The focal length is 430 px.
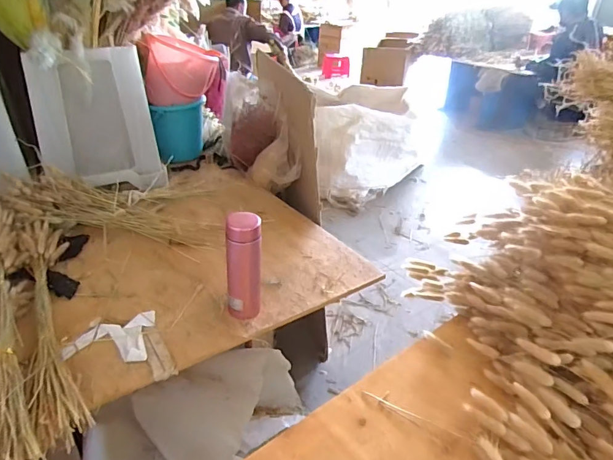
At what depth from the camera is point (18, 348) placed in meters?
0.610

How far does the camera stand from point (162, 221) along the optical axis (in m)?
0.972

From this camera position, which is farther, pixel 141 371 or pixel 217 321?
pixel 217 321

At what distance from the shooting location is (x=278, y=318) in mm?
786

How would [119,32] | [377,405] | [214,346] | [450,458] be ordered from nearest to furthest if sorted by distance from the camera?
1. [450,458]
2. [377,405]
3. [214,346]
4. [119,32]

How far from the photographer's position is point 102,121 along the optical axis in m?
1.023

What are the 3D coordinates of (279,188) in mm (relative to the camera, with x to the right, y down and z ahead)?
(-78, -115, 1199)

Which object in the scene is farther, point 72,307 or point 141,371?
point 72,307

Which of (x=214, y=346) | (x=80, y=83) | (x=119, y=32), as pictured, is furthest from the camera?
(x=119, y=32)

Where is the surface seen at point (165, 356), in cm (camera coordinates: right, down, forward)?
(-22.6, 20.3, 67.6)

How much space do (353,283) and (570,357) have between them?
0.379 m

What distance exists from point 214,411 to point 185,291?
395mm

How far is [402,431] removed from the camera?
23.36 inches

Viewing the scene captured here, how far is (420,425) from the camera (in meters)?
0.603

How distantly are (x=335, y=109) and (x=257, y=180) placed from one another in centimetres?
116.9

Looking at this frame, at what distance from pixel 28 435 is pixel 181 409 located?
554 millimetres

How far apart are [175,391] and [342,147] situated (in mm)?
1539

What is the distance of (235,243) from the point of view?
705 mm

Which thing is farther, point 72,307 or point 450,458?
point 72,307

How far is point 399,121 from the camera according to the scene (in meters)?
2.226

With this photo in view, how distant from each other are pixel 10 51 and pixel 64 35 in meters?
0.129

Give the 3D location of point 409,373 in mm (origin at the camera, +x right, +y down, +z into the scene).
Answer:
(157, 220, 678)

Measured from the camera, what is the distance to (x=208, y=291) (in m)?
0.813
